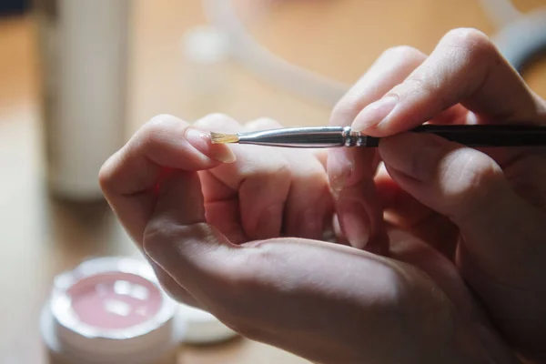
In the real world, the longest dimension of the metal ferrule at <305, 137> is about 34 millimeters.
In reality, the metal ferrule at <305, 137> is 5 millimeters wide.
